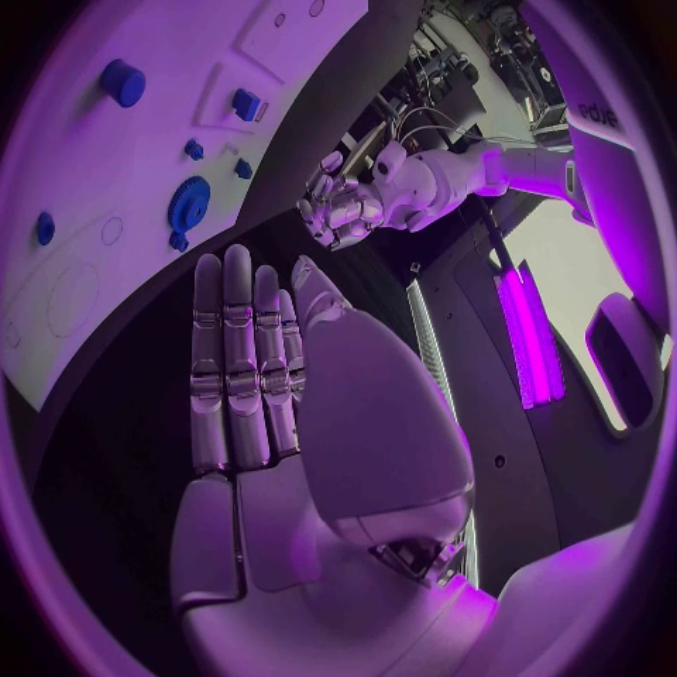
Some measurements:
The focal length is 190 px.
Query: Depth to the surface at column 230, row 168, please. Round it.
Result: 21 cm.
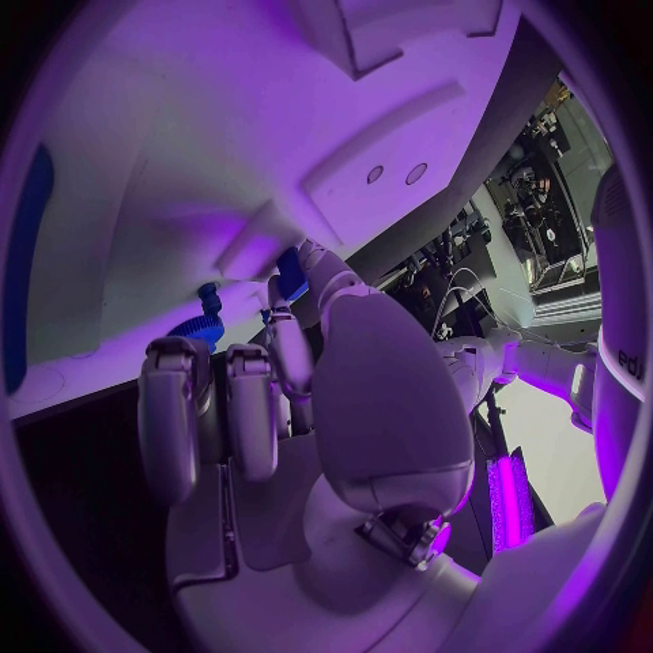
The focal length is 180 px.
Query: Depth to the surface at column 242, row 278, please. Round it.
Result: 12 cm.
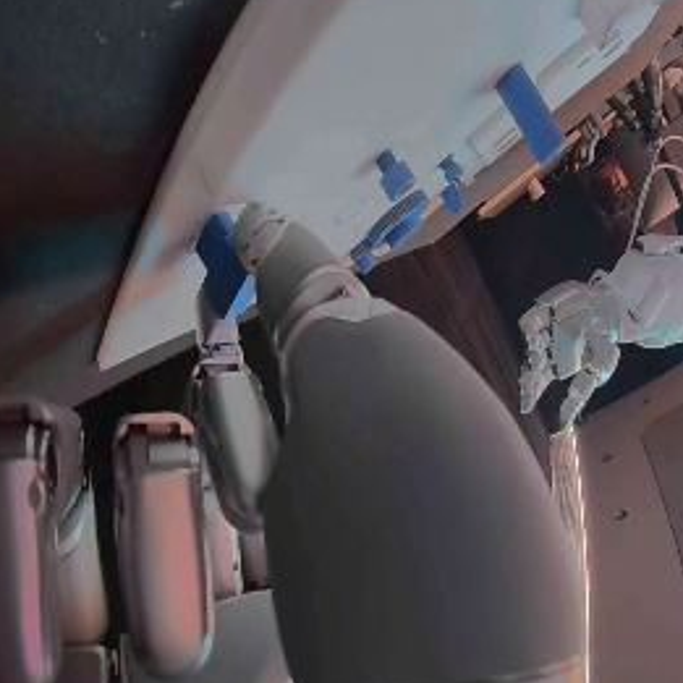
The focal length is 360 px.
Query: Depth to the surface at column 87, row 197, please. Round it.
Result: 8 cm.
